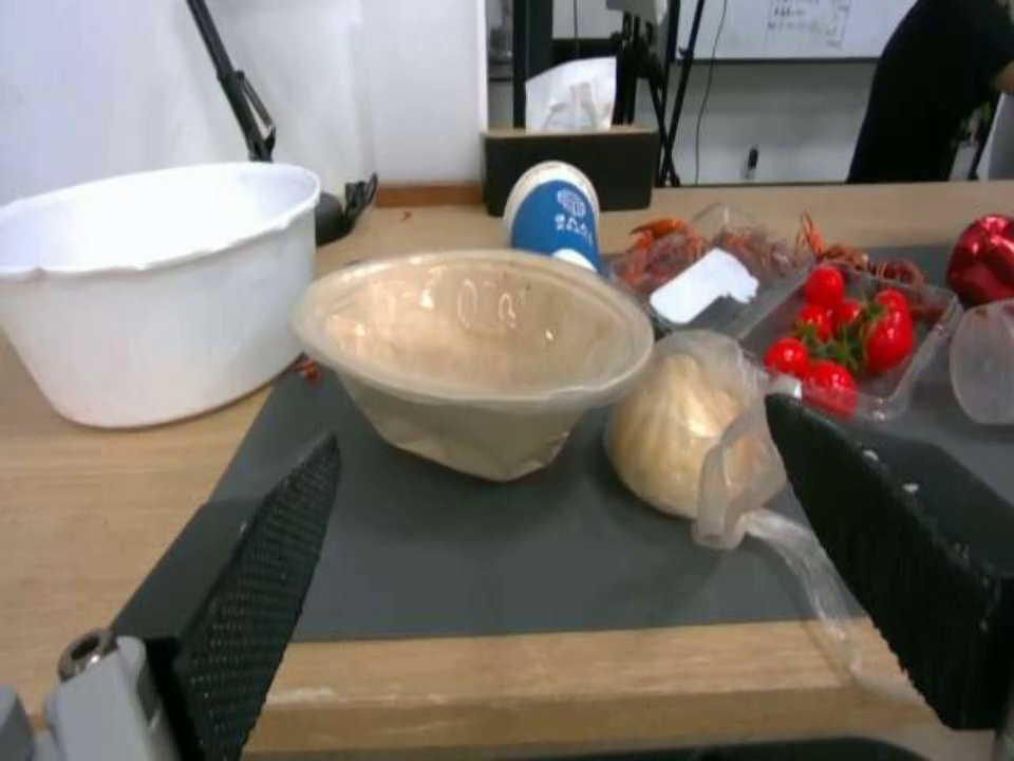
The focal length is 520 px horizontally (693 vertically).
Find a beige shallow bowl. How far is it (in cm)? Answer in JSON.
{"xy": [473, 355], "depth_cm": 33.4}
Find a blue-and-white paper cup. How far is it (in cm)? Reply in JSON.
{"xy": [550, 212], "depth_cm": 40.8}
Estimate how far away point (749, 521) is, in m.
0.24
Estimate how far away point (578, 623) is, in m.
0.21
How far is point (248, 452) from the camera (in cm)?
31.1
